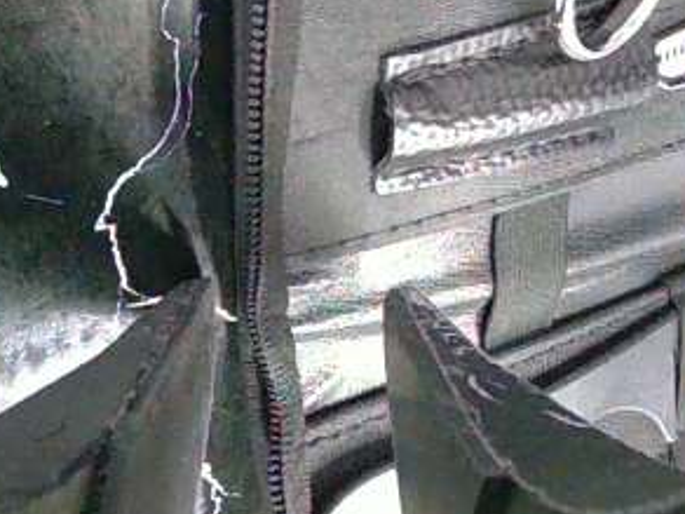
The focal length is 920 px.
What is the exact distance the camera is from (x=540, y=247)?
0.18 meters

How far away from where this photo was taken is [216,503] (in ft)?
0.60

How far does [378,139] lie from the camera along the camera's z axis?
0.478 ft

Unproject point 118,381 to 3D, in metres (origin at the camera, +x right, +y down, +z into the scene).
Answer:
(-0.024, 0.013, 0.098)

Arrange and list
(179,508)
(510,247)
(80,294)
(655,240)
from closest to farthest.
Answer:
(179,508) → (80,294) → (510,247) → (655,240)

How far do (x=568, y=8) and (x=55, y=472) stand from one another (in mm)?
105

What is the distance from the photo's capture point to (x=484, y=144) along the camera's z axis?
6.06 inches

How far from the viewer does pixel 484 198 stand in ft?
0.54

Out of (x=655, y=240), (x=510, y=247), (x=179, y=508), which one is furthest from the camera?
(x=655, y=240)

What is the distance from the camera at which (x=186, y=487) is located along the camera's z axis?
125 millimetres

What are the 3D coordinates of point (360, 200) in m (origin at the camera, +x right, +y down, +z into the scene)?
(0.003, -0.009, 0.150)

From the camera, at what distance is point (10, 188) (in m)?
0.12

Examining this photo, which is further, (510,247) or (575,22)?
(510,247)

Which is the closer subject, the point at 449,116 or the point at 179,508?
the point at 179,508

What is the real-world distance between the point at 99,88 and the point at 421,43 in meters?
0.05

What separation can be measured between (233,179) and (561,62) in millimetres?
59

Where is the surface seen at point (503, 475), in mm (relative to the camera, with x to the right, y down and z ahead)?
(13, 17, 74)

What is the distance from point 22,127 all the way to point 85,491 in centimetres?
6.6

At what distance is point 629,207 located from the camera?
0.19m

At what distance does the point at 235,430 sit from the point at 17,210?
0.220 ft

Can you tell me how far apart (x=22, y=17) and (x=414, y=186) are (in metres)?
0.07

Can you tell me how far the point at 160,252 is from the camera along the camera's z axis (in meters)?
0.14
